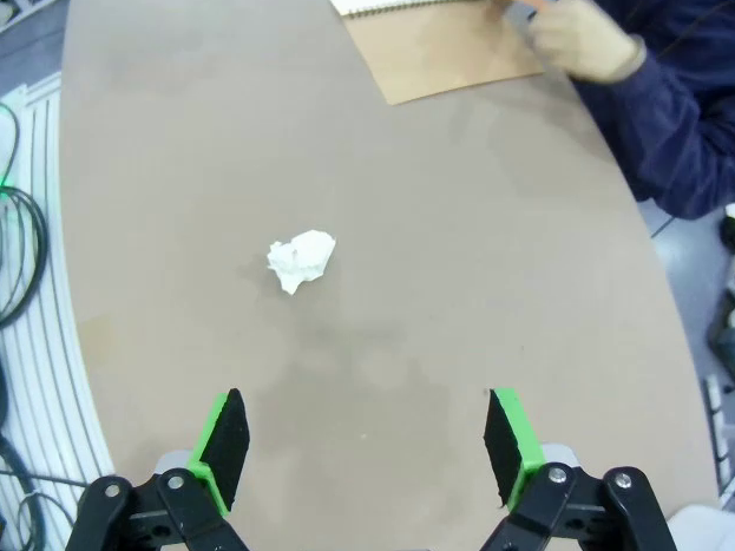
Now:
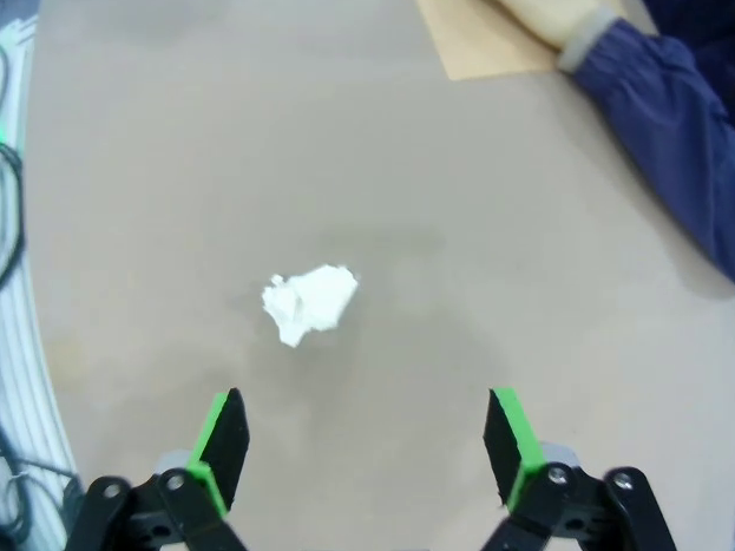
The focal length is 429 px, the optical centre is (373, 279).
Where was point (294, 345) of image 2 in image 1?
[292, 293]
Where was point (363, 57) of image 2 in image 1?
[325, 91]
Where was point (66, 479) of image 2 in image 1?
[80, 490]
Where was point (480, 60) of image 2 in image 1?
[410, 85]
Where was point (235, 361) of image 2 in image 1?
[246, 313]
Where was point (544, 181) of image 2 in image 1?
[466, 161]
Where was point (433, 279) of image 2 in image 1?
[392, 236]
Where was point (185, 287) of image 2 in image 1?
[204, 261]
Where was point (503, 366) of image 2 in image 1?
[456, 296]
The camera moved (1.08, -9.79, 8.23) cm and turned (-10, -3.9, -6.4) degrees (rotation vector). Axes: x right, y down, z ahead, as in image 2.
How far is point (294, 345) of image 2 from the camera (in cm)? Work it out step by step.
Match in image 1: (292, 293)
Lens distortion: small
With the camera's turn undone = (292, 293) rotated by (10, 3.9, 6.4) degrees = (324, 211)
Shift in y = 211 - 345 = -134 px
Pixels from centre = 211 - 279 = -68 px
Depth = (focal length * move down - pixels from centre * move ahead) / shift = (429 * (-9.79) - (-68) * 8.23) / (-134) = (-4199.91 - (-559.64)) / (-134) = -3640.27 / (-134) = 27.2 cm
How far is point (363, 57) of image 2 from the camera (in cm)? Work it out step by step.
Match in image 1: (325, 91)
Lens distortion: too large to triangulate
Estimated depth ~ 28.3 cm
